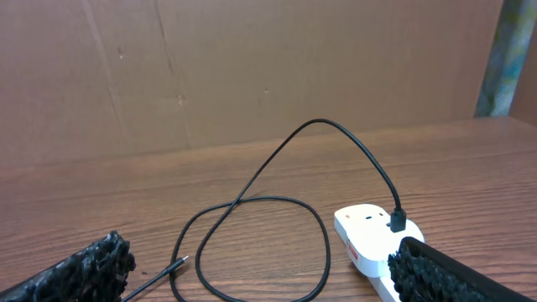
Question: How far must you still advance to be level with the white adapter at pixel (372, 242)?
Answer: 5.0 in

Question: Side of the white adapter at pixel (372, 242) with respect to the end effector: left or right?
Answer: right

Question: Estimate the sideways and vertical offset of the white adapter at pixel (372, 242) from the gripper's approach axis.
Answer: right by 3.9 in, then down by 4.6 in

